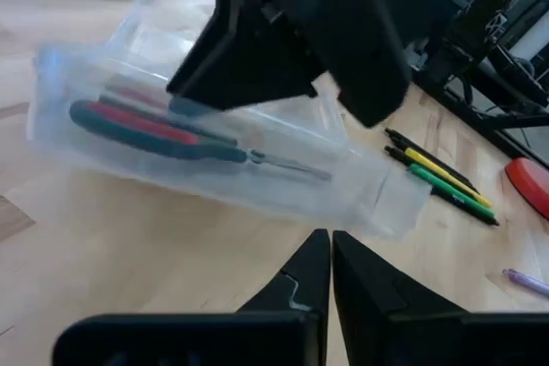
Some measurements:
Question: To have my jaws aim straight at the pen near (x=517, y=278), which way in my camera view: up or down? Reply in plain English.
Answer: Go down.

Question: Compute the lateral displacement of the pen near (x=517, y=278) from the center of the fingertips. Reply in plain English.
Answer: From here, 7.0 in right.

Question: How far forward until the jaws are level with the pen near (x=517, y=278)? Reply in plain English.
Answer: 5.7 in forward.

